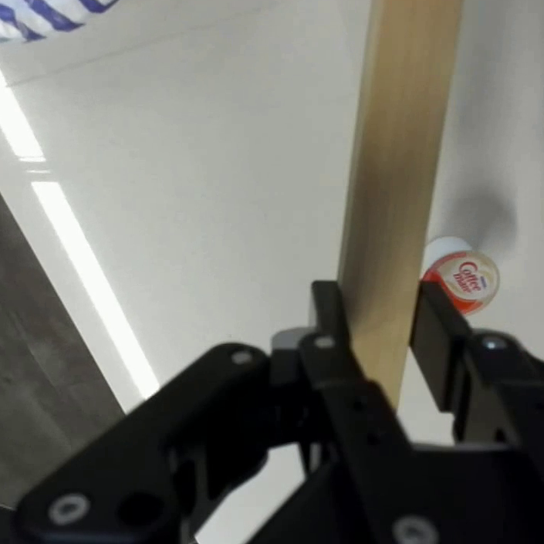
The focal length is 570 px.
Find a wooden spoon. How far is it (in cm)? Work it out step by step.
Position in the image: (403, 128)
Edges: (349, 187), (431, 198)
Size in pixels = √((431 − 349)² + (198 − 187)²) = 83 px
True size ≈ 2.3 cm
Depth = focal length × true size ÷ size in pixels = 570 × 2.3 ÷ 83 = 15.8 cm
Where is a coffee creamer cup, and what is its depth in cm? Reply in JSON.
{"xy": [467, 282], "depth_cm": 25.8}
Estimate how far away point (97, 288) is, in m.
0.300
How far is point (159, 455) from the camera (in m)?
0.091
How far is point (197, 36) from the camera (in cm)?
23.5
